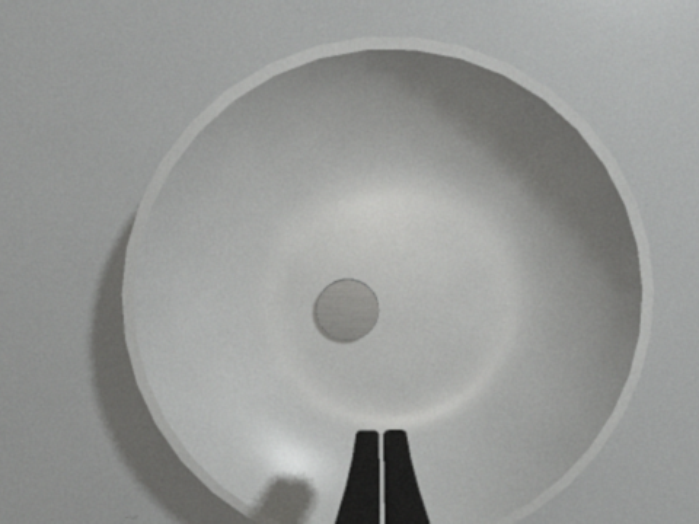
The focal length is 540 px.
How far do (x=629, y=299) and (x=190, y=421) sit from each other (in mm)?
126

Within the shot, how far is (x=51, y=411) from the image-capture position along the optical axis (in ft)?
0.586

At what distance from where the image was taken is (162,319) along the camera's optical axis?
152 millimetres

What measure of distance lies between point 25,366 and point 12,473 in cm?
3.7

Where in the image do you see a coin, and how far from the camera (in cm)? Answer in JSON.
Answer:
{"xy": [347, 309], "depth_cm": 16.3}

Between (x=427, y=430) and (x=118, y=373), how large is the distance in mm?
99

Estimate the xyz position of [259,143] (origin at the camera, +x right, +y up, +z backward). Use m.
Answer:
(-0.024, 0.032, -0.148)

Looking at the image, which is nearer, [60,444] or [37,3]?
[37,3]

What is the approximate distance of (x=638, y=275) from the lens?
0.453 ft

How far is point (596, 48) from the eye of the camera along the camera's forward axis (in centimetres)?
15.4

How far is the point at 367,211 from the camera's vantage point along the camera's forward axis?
0.527 feet

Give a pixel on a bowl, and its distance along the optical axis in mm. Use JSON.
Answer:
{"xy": [447, 259], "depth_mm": 162}

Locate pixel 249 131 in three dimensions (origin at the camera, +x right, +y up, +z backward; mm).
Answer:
(-26, 35, -145)

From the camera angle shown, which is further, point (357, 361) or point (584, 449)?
point (357, 361)

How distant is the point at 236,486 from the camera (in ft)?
0.503

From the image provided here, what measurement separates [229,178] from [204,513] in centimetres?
11.1

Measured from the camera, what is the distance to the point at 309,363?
0.552 ft

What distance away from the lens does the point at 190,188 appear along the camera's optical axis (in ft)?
0.478
